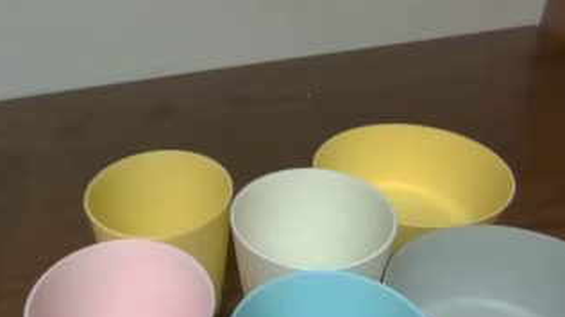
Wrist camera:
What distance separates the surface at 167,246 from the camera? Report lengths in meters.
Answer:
0.247 meters.
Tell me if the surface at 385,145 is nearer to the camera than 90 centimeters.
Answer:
Yes.
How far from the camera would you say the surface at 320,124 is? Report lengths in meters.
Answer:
0.533 meters.
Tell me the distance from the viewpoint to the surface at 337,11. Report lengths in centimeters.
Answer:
65.3 centimeters.
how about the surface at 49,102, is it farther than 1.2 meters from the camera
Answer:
No.
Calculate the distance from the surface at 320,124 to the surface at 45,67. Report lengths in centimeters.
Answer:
28.2 centimeters.
